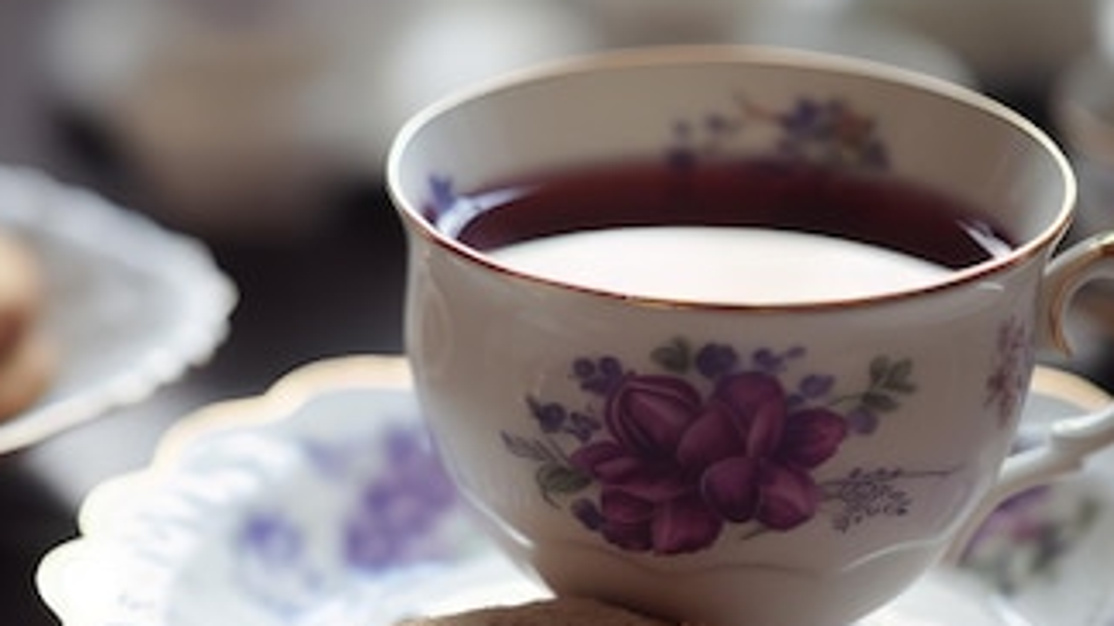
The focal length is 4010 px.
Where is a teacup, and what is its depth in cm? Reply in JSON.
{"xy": [751, 338], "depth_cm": 49.7}
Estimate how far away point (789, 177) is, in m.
0.56
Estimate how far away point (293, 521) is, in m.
0.56
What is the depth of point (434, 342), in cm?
52.4
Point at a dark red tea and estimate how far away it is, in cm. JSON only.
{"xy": [730, 228], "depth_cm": 55.3}
